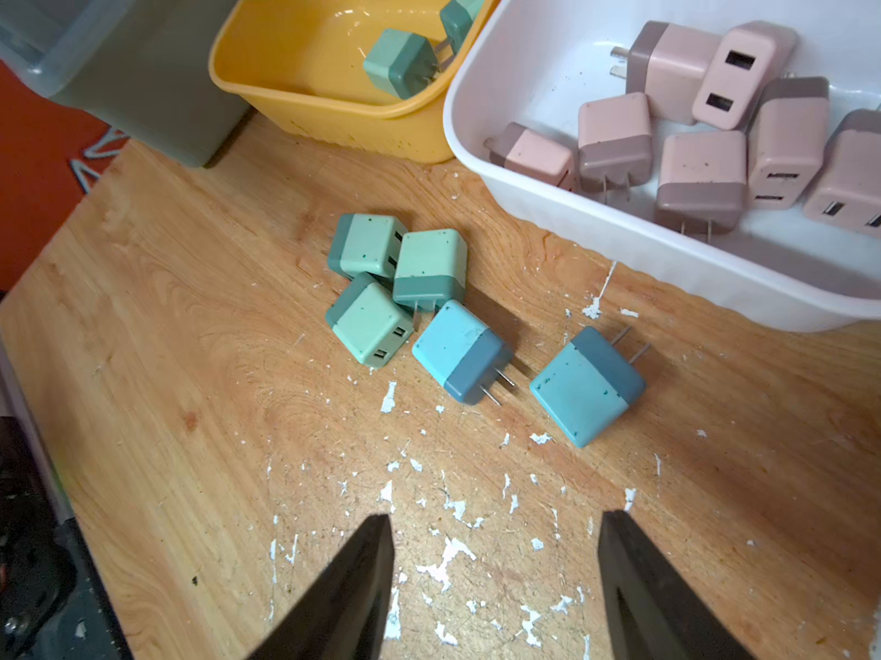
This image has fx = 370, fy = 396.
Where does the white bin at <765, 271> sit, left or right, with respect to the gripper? right
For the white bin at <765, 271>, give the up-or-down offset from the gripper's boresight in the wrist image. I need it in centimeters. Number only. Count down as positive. -4.2
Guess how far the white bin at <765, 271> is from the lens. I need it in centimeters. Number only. 13.9
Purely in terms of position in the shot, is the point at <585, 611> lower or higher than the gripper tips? lower
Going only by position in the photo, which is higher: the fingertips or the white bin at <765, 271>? the white bin at <765, 271>
